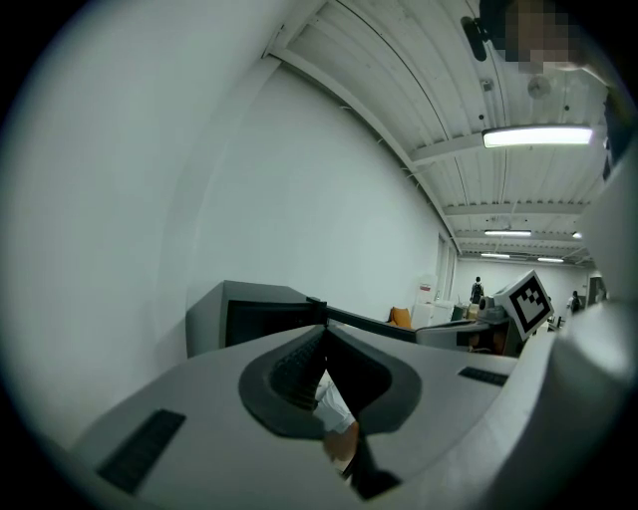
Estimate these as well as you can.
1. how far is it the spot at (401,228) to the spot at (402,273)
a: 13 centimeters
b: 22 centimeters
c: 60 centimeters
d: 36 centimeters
c
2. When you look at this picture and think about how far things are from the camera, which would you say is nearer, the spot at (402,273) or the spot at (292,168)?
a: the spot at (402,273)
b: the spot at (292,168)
b
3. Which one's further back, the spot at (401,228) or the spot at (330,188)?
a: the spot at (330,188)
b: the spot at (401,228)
b
